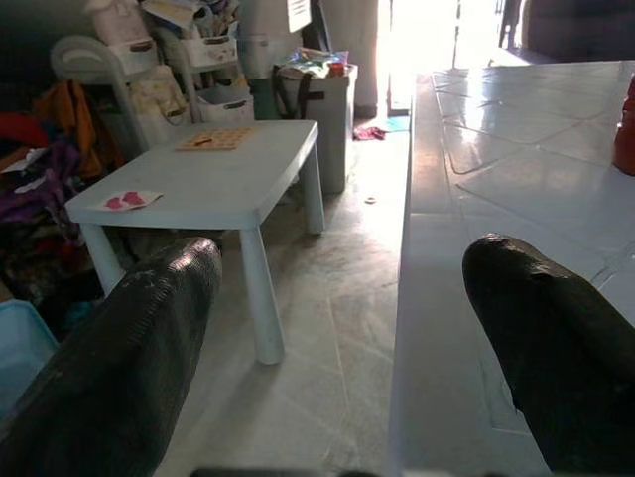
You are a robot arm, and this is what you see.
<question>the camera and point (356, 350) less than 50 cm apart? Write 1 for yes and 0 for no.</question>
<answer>0</answer>
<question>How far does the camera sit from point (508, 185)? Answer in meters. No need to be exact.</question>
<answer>0.29 m.</answer>
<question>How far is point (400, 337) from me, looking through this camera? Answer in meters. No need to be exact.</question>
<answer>0.16 m from the camera.</answer>
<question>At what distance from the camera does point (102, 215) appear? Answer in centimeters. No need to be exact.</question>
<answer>It's 94 cm away.</answer>
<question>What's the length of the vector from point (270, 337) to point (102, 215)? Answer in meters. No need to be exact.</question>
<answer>Roughly 0.50 m in a straight line.</answer>
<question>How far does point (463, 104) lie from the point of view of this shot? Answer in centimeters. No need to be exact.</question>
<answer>Depth: 51 cm.</answer>
